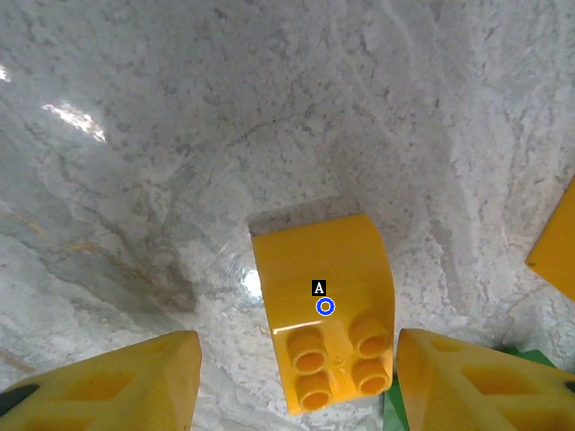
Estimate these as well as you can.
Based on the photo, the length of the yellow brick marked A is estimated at 50 millimetres.
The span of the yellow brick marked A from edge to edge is 30 millimetres.
